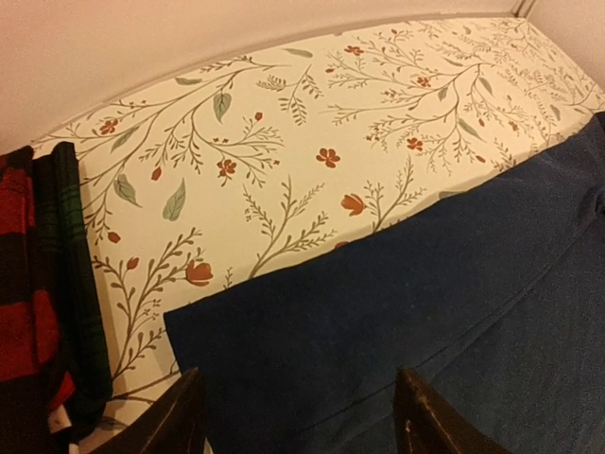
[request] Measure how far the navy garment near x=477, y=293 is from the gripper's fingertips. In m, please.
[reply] 0.147 m.
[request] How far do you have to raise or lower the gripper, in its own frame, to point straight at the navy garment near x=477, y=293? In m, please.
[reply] Down: 0.034 m.
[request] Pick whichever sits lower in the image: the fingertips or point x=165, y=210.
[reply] The fingertips.
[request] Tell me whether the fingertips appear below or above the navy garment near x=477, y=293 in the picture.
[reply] Below.
